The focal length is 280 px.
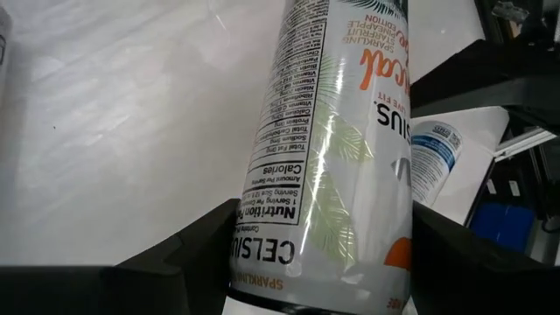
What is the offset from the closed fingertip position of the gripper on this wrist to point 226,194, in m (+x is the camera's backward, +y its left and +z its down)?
(-0.100, 0.052, 0.006)

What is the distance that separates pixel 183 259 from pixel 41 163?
139mm

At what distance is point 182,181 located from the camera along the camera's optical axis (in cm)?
19.1

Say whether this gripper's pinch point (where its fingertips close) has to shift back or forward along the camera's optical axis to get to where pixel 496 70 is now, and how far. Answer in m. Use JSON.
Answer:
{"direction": "forward", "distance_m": 0.025}

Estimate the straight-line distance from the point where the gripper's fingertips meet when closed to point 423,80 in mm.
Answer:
97

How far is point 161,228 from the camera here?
0.183 m

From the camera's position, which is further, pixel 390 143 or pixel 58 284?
pixel 390 143

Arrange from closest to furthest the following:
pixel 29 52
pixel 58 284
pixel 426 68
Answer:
pixel 58 284 < pixel 29 52 < pixel 426 68

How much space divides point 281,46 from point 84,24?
13.3cm

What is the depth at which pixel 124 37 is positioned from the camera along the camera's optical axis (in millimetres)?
172

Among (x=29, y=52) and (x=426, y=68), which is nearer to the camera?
(x=29, y=52)

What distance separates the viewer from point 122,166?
17.1cm

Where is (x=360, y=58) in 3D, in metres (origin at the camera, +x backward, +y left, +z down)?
(-0.086, -0.024, -0.031)

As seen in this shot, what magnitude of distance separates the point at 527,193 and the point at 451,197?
32.7 cm

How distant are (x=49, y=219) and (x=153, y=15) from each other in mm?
136

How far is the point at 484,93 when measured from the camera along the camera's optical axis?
13.1 cm

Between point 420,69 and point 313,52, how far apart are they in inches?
13.44

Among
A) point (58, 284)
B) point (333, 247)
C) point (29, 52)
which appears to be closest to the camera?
point (58, 284)

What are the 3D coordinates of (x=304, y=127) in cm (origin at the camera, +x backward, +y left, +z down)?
(-8.2, -0.6, -0.9)

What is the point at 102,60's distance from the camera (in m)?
0.165

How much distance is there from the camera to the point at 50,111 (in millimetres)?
151

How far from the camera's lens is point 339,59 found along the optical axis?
0.281 ft

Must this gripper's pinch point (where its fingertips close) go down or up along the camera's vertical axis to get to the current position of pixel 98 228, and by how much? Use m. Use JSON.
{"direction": "down", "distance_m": 0.021}

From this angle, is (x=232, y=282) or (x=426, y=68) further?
(x=426, y=68)

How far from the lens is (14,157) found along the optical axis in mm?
142

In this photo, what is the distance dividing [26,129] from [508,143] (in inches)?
25.60

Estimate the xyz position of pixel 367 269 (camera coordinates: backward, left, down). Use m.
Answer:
(-0.070, -0.021, 0.027)
